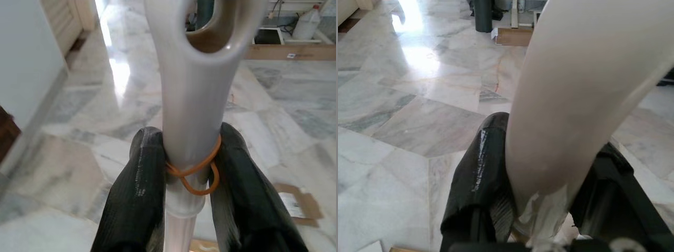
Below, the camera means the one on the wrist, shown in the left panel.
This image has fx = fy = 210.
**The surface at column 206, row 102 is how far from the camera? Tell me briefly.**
Somewhere near 6.1 cm.

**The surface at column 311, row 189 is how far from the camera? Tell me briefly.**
Somewhere near 86.5 cm.

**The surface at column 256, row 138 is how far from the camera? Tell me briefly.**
Somewhere near 103.0 cm.

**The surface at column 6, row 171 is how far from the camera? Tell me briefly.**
Somewhere near 85.5 cm.

